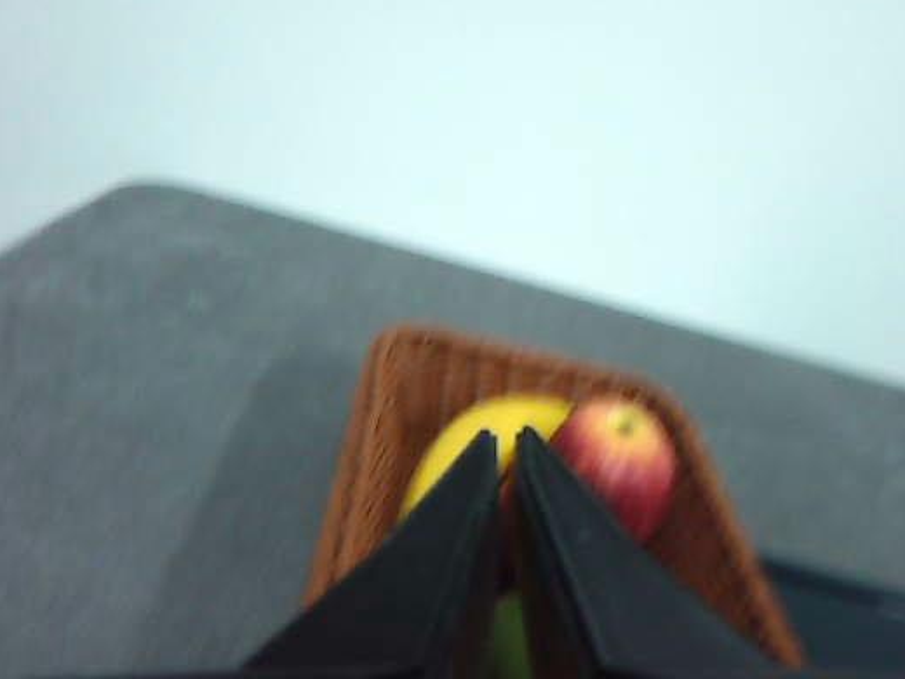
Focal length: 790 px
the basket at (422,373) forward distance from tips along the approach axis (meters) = 0.300
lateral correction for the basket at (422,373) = left
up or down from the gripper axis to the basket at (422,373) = down
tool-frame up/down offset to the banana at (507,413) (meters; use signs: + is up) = -0.155
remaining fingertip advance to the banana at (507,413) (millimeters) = 265
